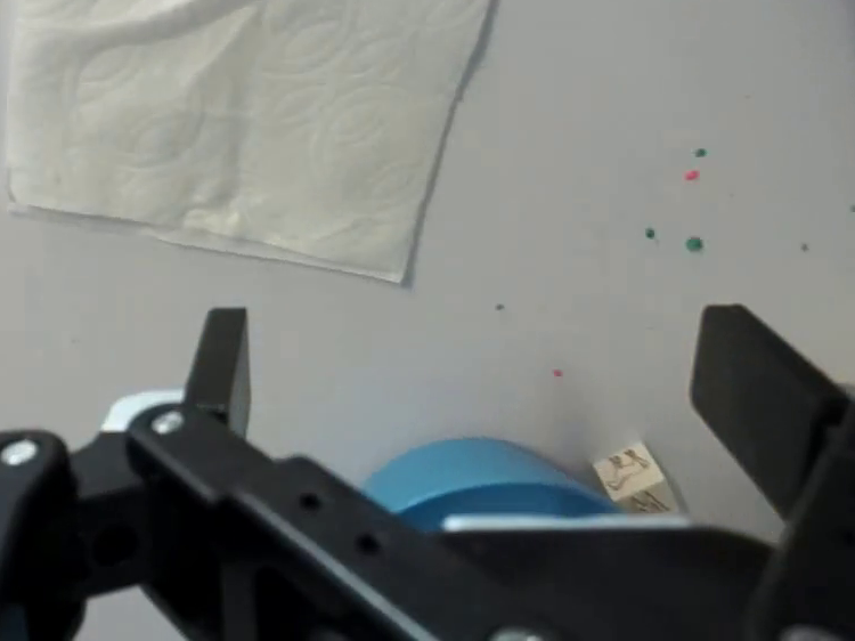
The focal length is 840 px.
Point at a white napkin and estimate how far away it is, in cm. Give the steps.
Position in the image: (243, 51)
Endpoints: (15, 31), (441, 136)
Span in the image = sqrt((441 - 15)^2 + (136 - 31)^2) = 439 px
Real span ≈ 18.0 cm
Distance = focal length * real span / span in the image = 840 * 18.0 / 439 = 34.4 cm
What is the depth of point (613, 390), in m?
0.443
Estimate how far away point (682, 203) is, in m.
0.393
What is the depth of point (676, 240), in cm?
40.3
